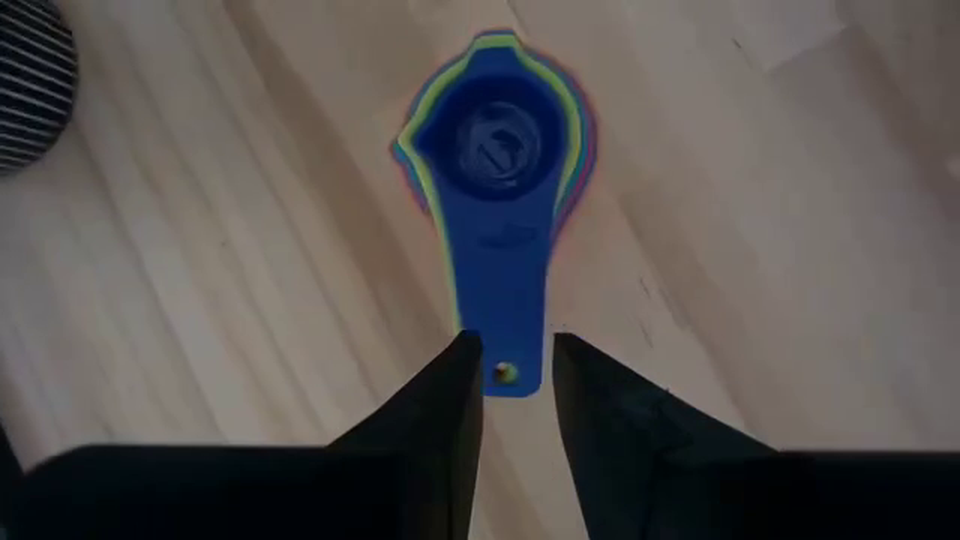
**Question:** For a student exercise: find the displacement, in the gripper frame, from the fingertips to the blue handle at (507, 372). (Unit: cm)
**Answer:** You'd move 0.1 centimeters to the left, 4.5 centimeters down and 6.7 centimeters forward.

